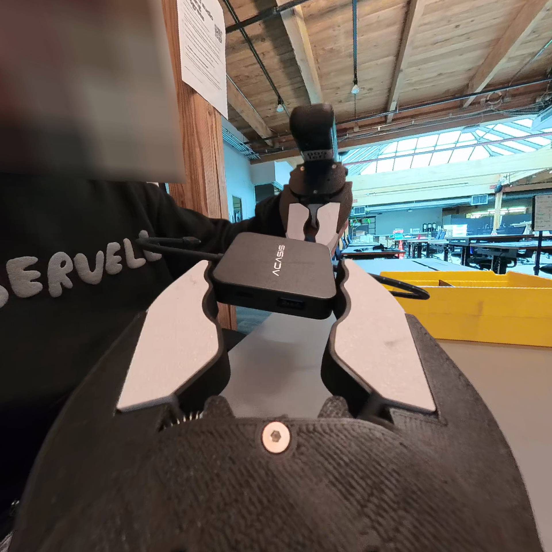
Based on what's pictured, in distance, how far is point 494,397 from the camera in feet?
0.902

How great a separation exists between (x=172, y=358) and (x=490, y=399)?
14.47 inches

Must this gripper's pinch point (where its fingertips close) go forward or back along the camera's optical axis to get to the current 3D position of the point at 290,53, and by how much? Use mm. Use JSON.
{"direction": "forward", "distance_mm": 2960}

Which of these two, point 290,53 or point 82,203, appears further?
point 290,53

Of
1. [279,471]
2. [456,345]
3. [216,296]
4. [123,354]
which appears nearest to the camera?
[279,471]

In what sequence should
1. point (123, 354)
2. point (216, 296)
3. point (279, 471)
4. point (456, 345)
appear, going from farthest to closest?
point (456, 345) > point (216, 296) > point (123, 354) > point (279, 471)

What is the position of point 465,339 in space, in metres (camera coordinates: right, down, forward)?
(0.342, 0.114, 0.418)

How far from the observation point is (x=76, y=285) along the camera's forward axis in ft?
0.938

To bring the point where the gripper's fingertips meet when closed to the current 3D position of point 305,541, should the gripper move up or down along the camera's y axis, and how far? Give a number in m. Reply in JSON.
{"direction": "down", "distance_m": 0.051}

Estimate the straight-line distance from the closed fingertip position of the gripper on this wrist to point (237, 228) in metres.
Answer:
0.387

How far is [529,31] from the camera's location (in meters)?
2.637

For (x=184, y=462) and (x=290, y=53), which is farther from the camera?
(x=290, y=53)

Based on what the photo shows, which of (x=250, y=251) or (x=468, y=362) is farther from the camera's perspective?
(x=468, y=362)

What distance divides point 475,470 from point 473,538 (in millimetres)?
14

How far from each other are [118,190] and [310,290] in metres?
0.414

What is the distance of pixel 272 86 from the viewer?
363.2 cm

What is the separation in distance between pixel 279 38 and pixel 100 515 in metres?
4.130

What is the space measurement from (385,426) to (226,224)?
0.534m

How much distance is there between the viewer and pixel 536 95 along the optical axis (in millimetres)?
3860

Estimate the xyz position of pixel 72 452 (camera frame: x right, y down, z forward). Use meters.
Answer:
(-0.045, 0.038, 0.051)

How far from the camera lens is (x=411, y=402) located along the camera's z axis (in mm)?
60

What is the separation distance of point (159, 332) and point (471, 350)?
0.487 m

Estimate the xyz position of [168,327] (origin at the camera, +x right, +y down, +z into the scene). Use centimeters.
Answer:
(-3.8, 1.8, 8.2)

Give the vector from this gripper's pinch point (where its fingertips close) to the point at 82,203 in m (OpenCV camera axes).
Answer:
(-0.263, -0.090, 0.170)

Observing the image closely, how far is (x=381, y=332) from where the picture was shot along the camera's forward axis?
80mm

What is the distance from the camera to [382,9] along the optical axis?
259.2 centimetres

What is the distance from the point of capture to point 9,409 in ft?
0.675
